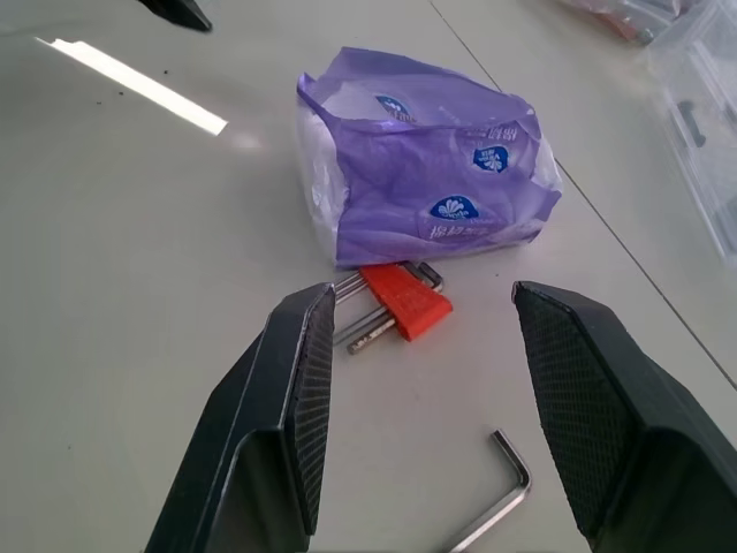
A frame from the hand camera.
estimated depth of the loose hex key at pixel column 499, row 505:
0.180 meters
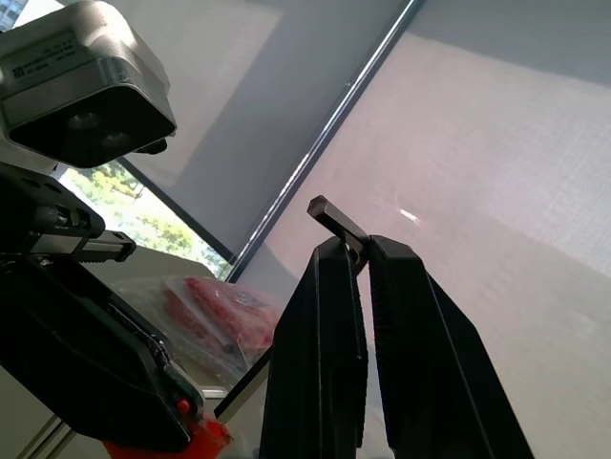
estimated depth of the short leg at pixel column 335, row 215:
0.106 meters
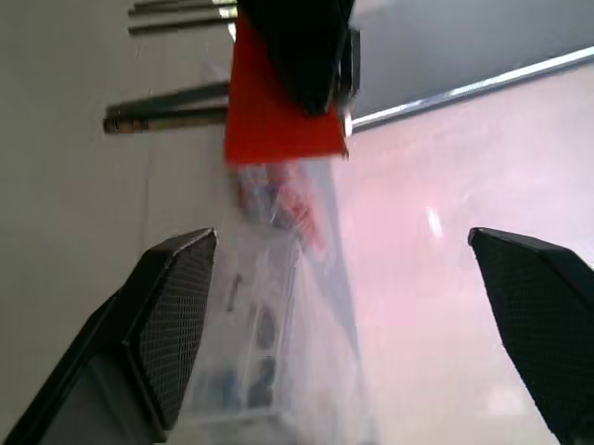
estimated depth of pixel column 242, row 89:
0.108 meters
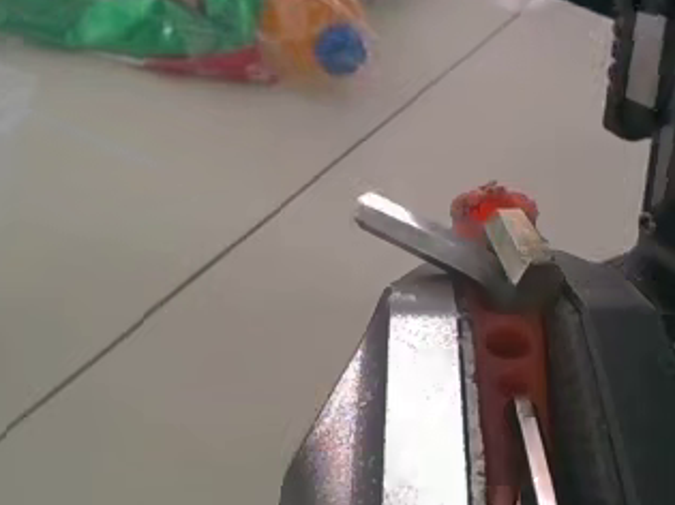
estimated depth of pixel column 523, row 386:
0.079 meters
